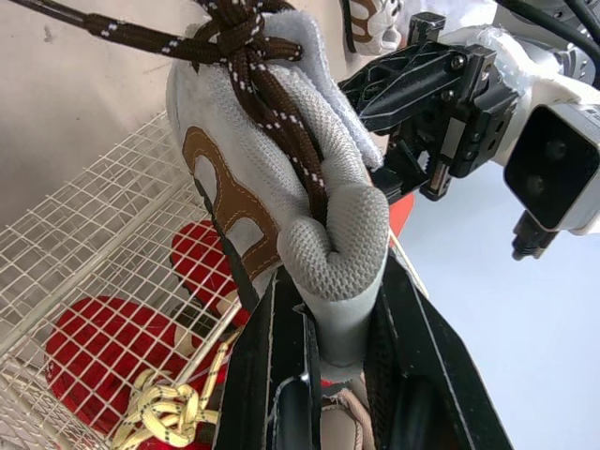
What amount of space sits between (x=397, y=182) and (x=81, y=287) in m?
0.227

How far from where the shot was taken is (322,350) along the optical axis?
7.4cm

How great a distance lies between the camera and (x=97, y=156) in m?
0.252

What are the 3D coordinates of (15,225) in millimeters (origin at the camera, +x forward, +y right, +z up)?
(223, -178, 1)

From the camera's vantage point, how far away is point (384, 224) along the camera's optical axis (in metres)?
0.067

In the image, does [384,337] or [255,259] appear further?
[255,259]

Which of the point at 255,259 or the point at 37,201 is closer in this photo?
the point at 255,259

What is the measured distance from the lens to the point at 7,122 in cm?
20.4

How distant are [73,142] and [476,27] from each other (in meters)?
0.245

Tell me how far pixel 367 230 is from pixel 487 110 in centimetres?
11.2

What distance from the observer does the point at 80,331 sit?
224 millimetres

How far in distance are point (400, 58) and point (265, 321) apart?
0.115 m

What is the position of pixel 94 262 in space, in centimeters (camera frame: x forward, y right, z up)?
(25.4, -14.6, -2.5)

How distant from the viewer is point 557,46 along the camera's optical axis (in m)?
0.180

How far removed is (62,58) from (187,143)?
0.163 m

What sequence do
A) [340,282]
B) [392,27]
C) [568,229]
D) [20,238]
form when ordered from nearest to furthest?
[340,282] < [568,229] < [20,238] < [392,27]

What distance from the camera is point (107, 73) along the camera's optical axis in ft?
0.791

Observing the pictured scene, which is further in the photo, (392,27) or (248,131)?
(392,27)

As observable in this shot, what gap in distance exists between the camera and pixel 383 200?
0.069 meters

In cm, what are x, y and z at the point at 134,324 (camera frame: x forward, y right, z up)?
(22.0, -10.1, -6.0)

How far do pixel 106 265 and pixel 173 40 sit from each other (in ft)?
0.763

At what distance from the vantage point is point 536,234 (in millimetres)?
166

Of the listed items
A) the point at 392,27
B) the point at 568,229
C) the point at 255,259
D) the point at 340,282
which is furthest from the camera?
the point at 392,27
